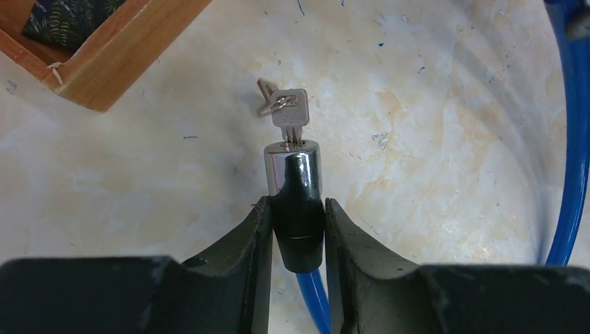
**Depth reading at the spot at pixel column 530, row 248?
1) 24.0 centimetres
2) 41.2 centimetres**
1

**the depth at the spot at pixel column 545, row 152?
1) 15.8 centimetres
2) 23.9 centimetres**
2

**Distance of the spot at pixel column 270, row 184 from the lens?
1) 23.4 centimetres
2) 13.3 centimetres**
2

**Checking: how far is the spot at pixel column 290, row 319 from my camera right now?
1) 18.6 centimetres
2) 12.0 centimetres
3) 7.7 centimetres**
1

